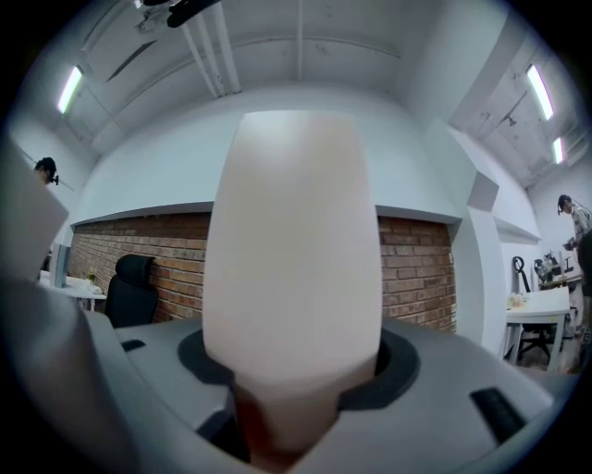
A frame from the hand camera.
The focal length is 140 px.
Prompt: From this vantage point, how far off is the point at (188, 191)?
Response: 570 mm

Prompt: Does the camera see the point at (231, 121) from a shorter distance than the point at (404, 218)? Reply YES or NO.
Response: NO

Prompt: What's the range from the camera to the point at (413, 245)?
Response: 615 mm

Prompt: What's the 3D distance the point at (231, 121) to the point at (188, 191)?
Response: 599 mm

Prompt: does the point at (182, 240) exceed 300 mm in distance from the camera
Reply YES or NO.
Response: YES

